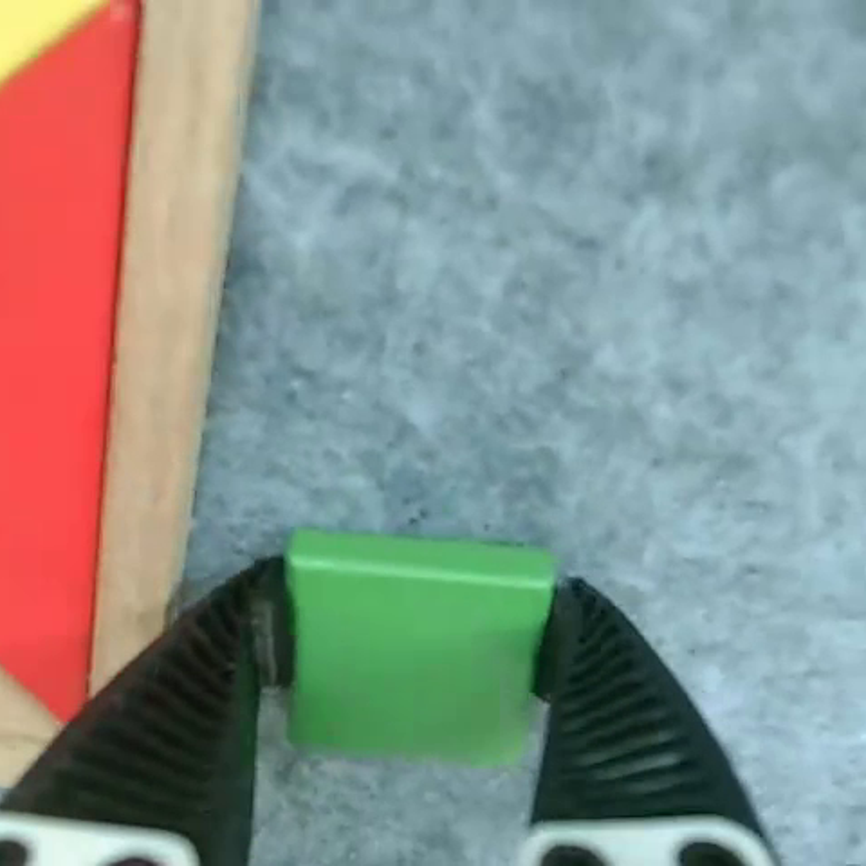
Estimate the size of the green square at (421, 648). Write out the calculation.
Real size ≈ 3.2 cm
Opposite edges: (296, 637), (535, 658)
Size in pixels = √((535 − 296)² + (658 − 637)²) = 240 px
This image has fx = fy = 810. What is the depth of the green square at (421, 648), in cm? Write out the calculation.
Distance from the camera = focal length × real size ÷ size in pixels = 810 × 3.2 ÷ 240 = 10.8 cm
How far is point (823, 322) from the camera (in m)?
0.10
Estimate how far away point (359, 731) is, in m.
0.12
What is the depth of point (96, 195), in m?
0.09
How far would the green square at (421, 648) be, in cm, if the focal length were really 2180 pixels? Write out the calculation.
Distance from the camera = focal length × real size ÷ size in pixels = 2180 × 3.2 ÷ 240 = 29.1 cm
